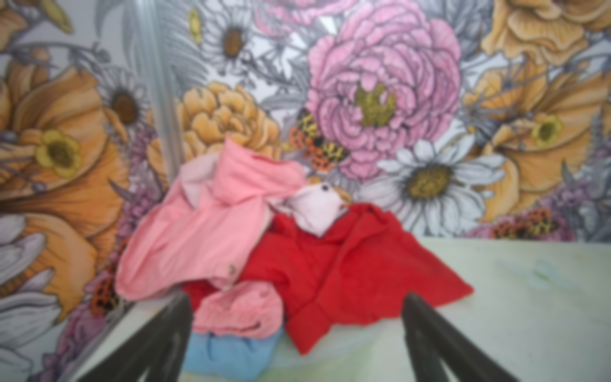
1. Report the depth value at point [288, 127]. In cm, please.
52.0 cm
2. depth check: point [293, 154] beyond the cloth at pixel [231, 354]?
Yes
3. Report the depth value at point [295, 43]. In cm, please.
45.9 cm
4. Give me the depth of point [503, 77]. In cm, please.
44.4 cm
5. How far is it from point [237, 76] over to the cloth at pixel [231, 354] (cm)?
48.5 cm
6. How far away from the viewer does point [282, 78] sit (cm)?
48.4 cm
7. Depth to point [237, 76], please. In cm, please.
49.0 cm
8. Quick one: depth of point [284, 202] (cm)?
48.1 cm
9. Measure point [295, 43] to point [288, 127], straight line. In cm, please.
16.5 cm
